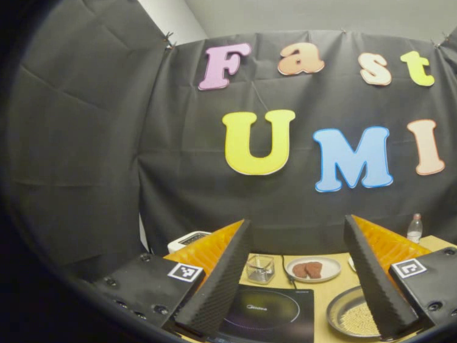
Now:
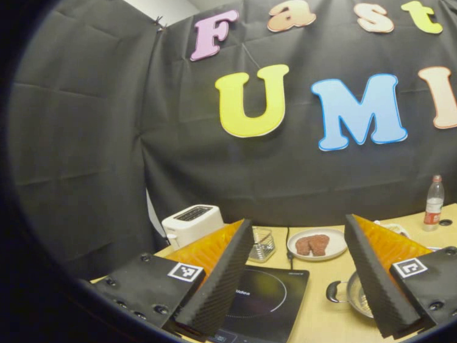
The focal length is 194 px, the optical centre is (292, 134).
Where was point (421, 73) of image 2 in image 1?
[410, 126]
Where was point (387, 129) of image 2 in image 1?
[376, 176]
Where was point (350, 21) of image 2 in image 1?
[353, 71]
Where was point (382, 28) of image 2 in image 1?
[381, 81]
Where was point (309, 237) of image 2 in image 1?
[304, 263]
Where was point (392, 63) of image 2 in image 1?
[385, 115]
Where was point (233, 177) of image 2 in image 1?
[232, 209]
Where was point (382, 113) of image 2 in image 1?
[373, 161]
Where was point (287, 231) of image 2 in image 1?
[284, 258]
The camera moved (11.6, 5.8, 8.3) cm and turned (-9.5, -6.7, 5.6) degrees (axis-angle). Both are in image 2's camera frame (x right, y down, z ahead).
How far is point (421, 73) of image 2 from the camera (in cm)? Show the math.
Match in image 1: (410, 126)
Lens distortion: too large to triangulate
Depth by eye ~ 69.6 cm
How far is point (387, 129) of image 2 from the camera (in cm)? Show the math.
Match in image 1: (376, 176)
Lens distortion: too large to triangulate
Depth by eye ~ 72.2 cm
